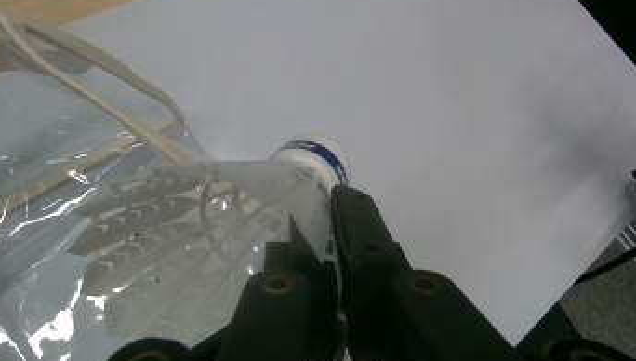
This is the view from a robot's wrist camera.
> quick q: point (463, 229) under 20 centimetres from the cam? Return a boolean.
False
> How far does point (90, 25) sit from point (21, 92)?
9.0 centimetres
> Tell me if point (480, 252) is beyond 20 centimetres from the camera. Return a boolean.
True
> How far into the scene is point (90, 25), counting from the camera?
37.3 centimetres
> Along the viewing direction, how far away is point (268, 23)?
43.4 centimetres
> For my depth test, please say which of point (0, 360) and point (21, 92) is the farther object.
Point (21, 92)
